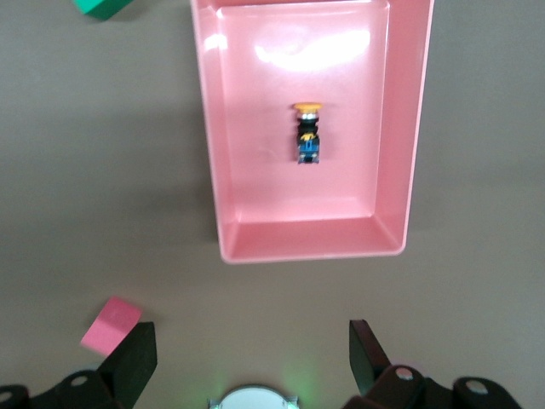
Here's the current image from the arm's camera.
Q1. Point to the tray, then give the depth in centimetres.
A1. (400, 170), 42.4 cm

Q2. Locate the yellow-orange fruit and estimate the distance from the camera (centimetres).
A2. I can't find the yellow-orange fruit in this picture.

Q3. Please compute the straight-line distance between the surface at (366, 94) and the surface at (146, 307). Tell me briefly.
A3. Straight line: 50.3 cm.

